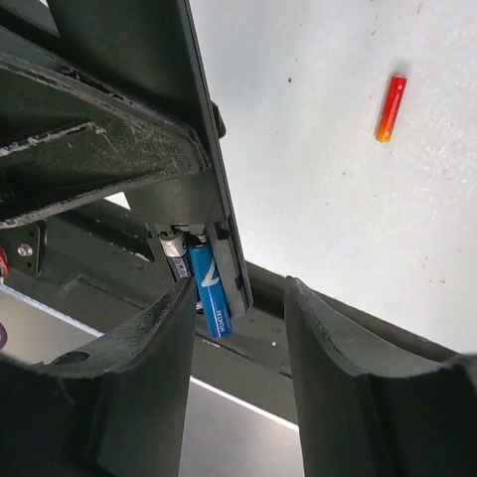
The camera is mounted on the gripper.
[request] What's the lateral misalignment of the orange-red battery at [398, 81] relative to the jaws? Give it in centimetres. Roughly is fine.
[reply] Right 10 centimetres
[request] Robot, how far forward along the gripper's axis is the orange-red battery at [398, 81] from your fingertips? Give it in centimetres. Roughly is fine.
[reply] 16 centimetres
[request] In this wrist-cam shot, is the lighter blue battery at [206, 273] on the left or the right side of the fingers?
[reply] Left
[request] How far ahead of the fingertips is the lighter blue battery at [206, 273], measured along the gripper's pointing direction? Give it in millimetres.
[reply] 7 millimetres
